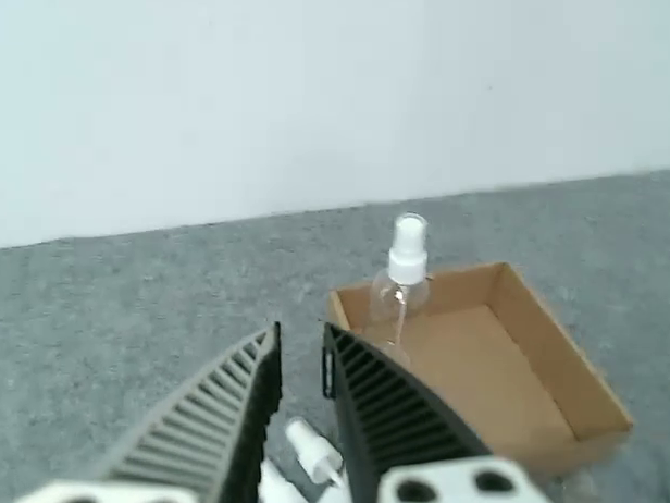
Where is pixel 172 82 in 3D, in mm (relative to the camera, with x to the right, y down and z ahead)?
(-138, -144, 420)

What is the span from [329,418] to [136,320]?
0.175m

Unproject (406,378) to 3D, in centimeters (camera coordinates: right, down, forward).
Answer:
(1.5, 2.6, 10.1)

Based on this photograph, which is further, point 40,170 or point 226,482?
point 40,170

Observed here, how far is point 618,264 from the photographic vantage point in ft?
1.574

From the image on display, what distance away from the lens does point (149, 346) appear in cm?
37.8

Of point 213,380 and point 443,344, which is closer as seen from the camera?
point 213,380

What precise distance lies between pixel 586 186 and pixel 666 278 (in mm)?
139

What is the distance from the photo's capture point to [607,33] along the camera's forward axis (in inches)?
18.67

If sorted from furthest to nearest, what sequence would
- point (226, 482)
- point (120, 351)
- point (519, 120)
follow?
point (519, 120)
point (120, 351)
point (226, 482)

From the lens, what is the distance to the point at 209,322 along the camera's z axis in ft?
1.297

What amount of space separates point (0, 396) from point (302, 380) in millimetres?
216

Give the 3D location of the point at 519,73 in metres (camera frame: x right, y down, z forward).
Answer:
(0.180, -0.174, 0.483)

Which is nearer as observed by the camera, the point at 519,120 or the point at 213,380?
the point at 213,380

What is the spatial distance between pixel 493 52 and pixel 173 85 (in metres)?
0.293

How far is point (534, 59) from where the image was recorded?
0.477 meters

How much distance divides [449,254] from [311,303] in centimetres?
14.8

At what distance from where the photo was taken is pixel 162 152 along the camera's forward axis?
1.506 ft

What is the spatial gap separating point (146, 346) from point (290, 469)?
5.86 inches

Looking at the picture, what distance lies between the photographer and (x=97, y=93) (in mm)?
413

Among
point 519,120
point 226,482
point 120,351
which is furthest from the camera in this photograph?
point 519,120

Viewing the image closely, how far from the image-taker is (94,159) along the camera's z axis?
17.73 inches

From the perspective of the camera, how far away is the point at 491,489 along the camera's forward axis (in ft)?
0.245
